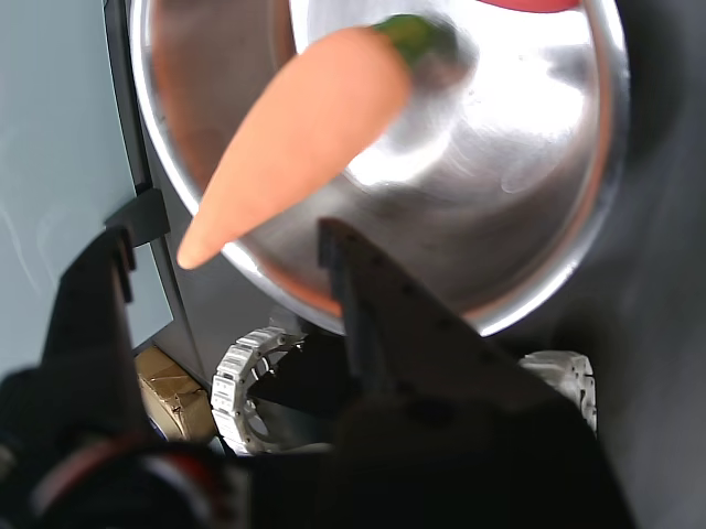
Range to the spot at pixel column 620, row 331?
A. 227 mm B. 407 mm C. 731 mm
A
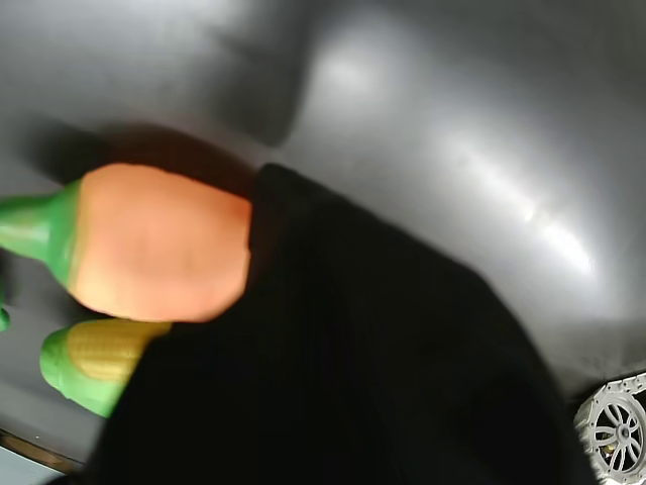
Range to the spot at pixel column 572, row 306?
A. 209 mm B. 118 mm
A
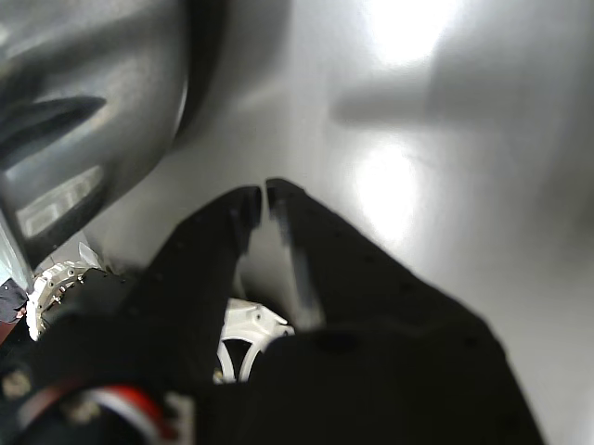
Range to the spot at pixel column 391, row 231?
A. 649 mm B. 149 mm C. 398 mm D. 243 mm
B
